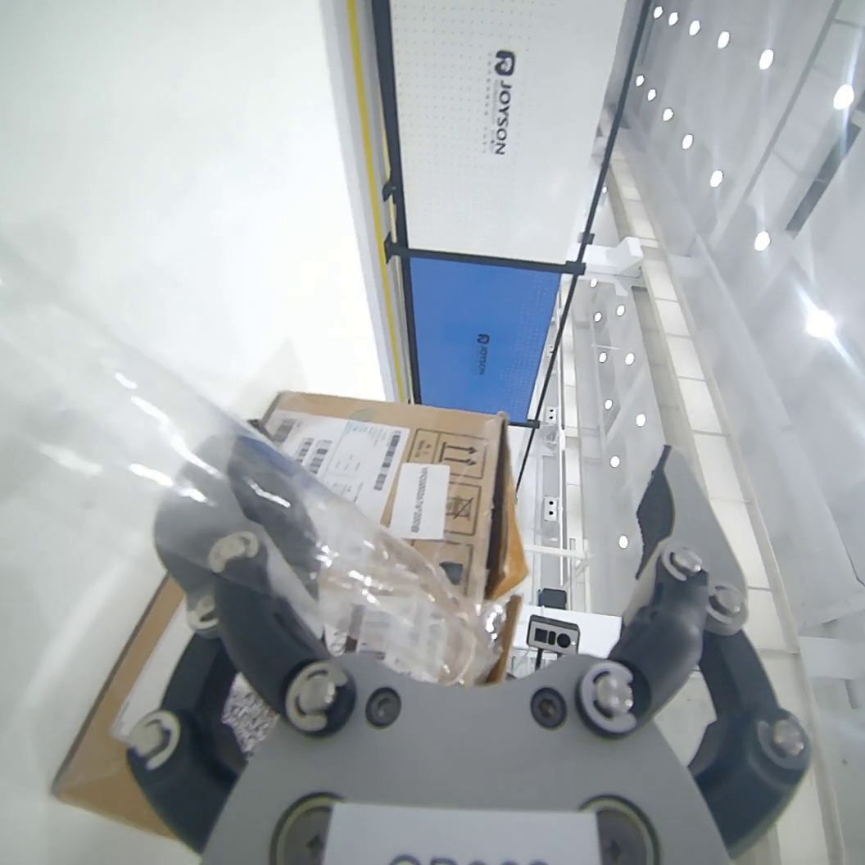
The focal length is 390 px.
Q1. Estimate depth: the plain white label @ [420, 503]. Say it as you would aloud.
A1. twenty-three centimetres

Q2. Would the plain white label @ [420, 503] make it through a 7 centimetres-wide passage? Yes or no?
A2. yes

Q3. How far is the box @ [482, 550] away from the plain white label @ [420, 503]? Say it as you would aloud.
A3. four centimetres

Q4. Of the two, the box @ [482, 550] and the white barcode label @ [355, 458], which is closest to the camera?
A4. the box

